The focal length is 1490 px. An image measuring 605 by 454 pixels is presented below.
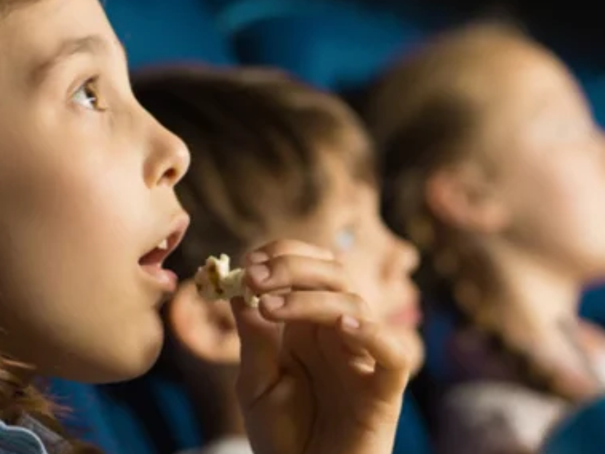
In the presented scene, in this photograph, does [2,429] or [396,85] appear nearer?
[2,429]

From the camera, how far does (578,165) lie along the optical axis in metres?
1.80

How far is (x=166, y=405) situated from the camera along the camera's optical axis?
52.2 inches

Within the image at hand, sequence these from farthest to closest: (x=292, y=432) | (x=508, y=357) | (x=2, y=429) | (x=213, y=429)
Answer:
(x=508, y=357), (x=213, y=429), (x=292, y=432), (x=2, y=429)

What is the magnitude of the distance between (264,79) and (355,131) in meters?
0.10

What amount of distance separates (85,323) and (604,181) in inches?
45.2

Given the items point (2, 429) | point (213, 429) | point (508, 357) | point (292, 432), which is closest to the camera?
point (2, 429)

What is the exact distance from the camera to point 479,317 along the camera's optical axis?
1743mm

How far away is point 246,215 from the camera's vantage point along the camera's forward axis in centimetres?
127

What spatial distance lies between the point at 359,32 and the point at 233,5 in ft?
0.71

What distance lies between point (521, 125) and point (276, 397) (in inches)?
38.5

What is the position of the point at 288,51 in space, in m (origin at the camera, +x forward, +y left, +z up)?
(1.77, 0.02, 0.21)

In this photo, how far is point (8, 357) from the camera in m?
0.79

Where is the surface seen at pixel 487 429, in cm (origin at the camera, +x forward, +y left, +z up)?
(160, -20, -22)

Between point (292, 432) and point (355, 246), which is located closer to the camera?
point (292, 432)

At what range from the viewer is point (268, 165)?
1285mm

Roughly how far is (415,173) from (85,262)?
3.47 ft

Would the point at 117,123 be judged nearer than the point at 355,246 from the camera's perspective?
Yes

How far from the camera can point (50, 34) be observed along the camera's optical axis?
0.80 m

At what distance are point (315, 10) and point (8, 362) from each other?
4.05ft

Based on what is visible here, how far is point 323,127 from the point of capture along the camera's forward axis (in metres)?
1.33

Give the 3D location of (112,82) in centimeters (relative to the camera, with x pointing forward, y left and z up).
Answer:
(82, 10, 8)

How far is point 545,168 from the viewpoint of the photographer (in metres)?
1.80
